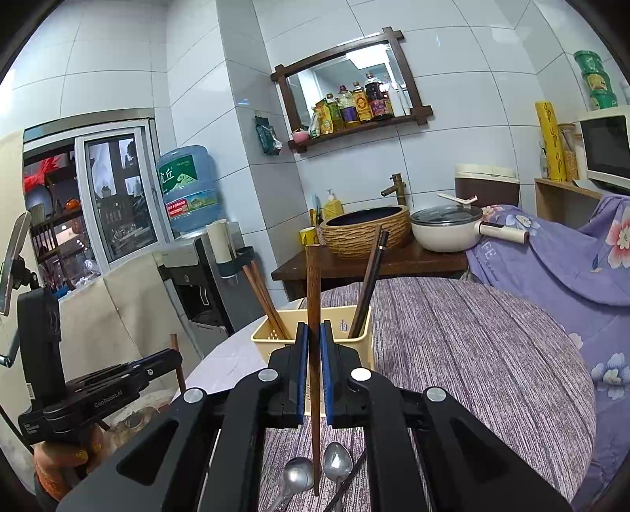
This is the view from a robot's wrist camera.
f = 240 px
How far does the point at column 223, row 411 lie from the point of view of this shot? A rough figure will do.
about 6 centimeters
need distance the point at column 481, row 339 to the point at column 489, row 296
A rough figure will do.
about 16 centimeters
When you look at this picture and think about how far things are from the camera, which would you say is nearer, the point at column 481, row 339 or the point at column 337, row 412?
the point at column 337, row 412
Looking at this photo, is the point at column 268, row 180 farther from the camera than the point at column 489, row 296? (Y/N)
Y
At what distance from the camera does the point at column 383, row 139 appear? A rough figure will do.
about 108 centimeters
